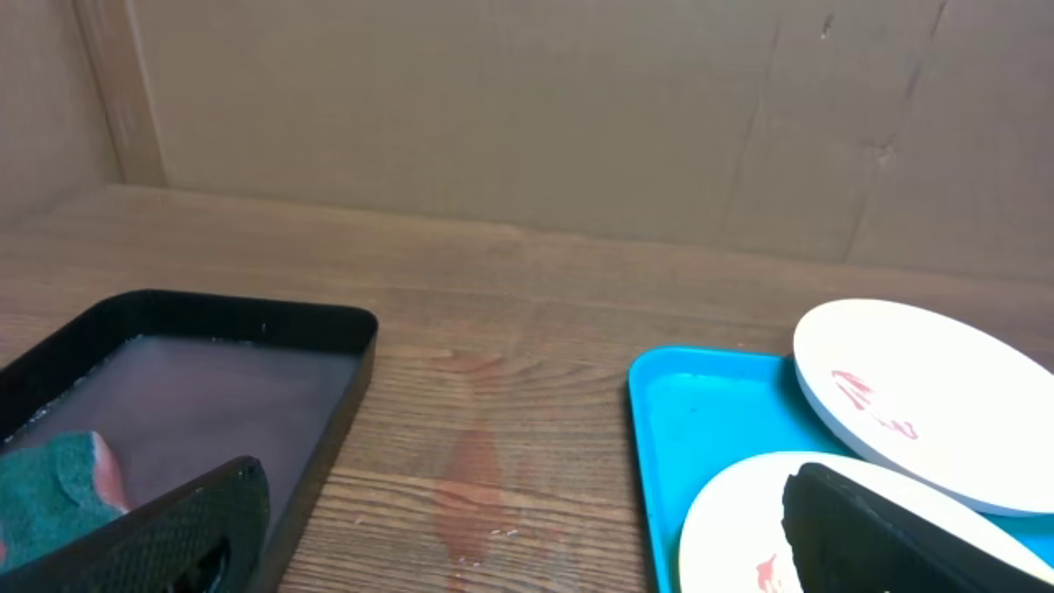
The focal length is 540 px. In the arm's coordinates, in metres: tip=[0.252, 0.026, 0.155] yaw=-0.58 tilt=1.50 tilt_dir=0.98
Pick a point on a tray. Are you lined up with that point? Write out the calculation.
Tray: pixel (692, 410)
Spot straight below the gripper: below the picture
Error right in the picture ≈ 0.130 m
Error up in the picture ≈ 0.213 m
Picture right, in the arm's axes = (cos(yaw), sin(yaw)) = (cos(-0.58), sin(-0.58)) = (0.836, -0.548)
Picture up, in the arm's axes = (-sin(yaw), cos(yaw)) = (0.548, 0.836)
Move = error right × picture right + error up × picture up = 0.130 × (0.836, -0.548) + 0.213 × (0.548, 0.836) = (0.225, 0.107) m
New position = tip + move = (0.252, 0.026) + (0.225, 0.107) = (0.477, 0.133) m
Distance to move = √(0.225² + 0.107²) = 0.249 m
Lined up (within 0.02 m)? 0.249 ≥ 0.02, so no
